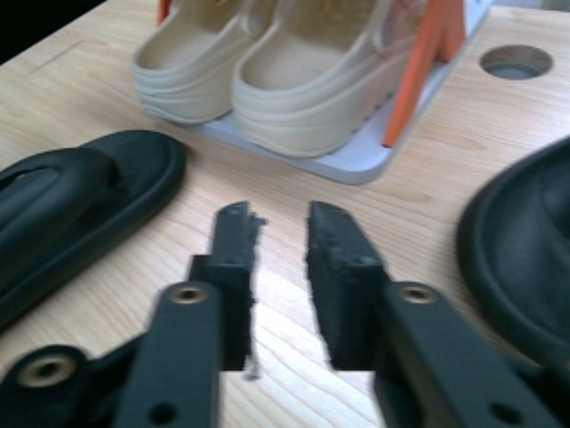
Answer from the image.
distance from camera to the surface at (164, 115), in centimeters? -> 30.2 cm
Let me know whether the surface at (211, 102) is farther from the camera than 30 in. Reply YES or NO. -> NO
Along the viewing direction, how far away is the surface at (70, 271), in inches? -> 9.3 in
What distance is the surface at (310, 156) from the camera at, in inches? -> 10.3 in
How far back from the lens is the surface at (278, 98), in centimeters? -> 23.6 cm
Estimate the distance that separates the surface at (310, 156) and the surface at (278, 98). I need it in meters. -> 0.046 m
